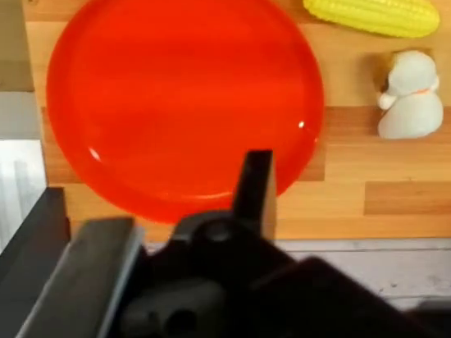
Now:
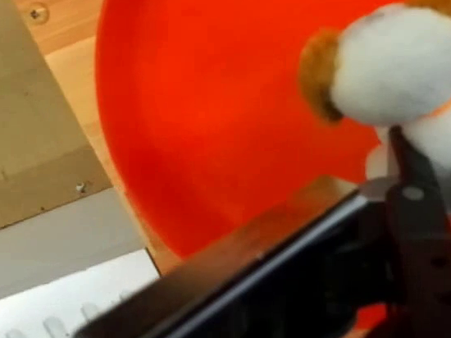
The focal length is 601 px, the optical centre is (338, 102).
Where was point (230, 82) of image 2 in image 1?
[123, 71]
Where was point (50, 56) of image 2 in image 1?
[29, 22]
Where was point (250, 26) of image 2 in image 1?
[144, 48]
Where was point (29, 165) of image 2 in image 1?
out of view
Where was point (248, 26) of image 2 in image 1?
[143, 48]
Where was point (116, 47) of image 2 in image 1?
[70, 35]
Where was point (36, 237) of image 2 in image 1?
out of view
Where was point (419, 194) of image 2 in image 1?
on the gripper
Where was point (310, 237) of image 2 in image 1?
on the gripper
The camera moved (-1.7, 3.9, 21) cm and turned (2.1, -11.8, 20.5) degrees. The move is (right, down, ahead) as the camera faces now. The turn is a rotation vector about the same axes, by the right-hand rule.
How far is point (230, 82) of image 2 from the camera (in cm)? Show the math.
Match in image 1: (123, 71)
Lens distortion: small
Corrected for the turn = (123, 71) rotated by (-2.1, 11.8, -20.5) degrees = (259, 146)
Parallax in y = 146 - 82 = 64 px
Pixels from centre = 146 - 102 = 44 px
Depth = (focal length * move down - pixels from centre * move ahead) / parallax = (601 * 3.9 - 44 * 21) / 64 = (2343.9 - 924) / 64 = 1419.9 / 64 = 22.2 cm
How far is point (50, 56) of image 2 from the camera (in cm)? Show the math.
Match in image 1: (29, 22)
Lens distortion: small
Corrected for the turn = (29, 22) rotated by (-2.1, 11.8, -20.5) degrees = (167, 133)
Parallax in x = 167 - 50 = 117 px
Pixels from centre = 167 - 338 = -171 px
Depth = (focal length * move right - pixels from centre * move ahead) / parallax = (601 * (-1.7) - (-171) * 21) / 117 = (-1021.7 - (-3591)) / 117 = 2569.3 / 117 = 22.0 cm
